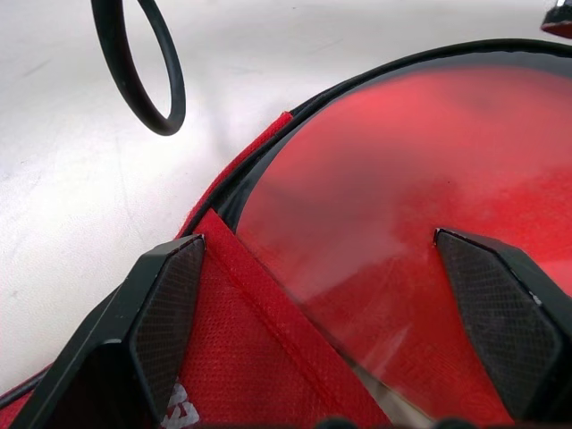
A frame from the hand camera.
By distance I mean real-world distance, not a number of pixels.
spatial distance point 361,312 to point 106,41 = 9.1 centimeters
point 400,313-to-point 416,80 depth gap = 3.4 centimeters
point 106,41 depth from viewpoint = 7.8 centimeters
camera range to point 231,404 = 8.0 centimeters
point 256,323 distance to camera = 9.1 centimeters
lens-to-point 343,274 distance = 10.1 centimeters
depth at point 361,312 = 9.6 centimeters
point-to-point distance point 416,80–point 231,404 = 12.1 centimeters
